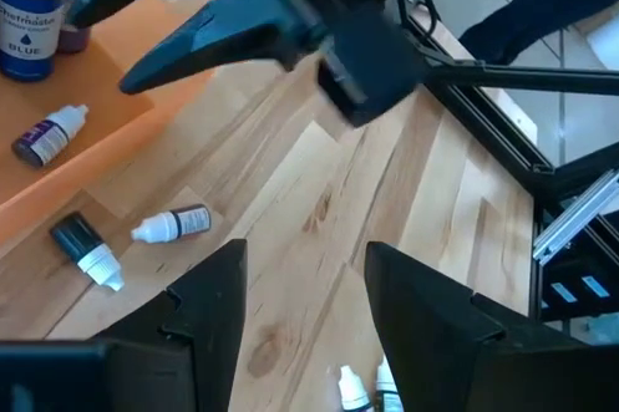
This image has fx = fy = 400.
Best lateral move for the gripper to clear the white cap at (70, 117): right.
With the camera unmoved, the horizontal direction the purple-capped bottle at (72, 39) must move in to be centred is right.
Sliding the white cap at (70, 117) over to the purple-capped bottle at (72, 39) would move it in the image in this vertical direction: up.
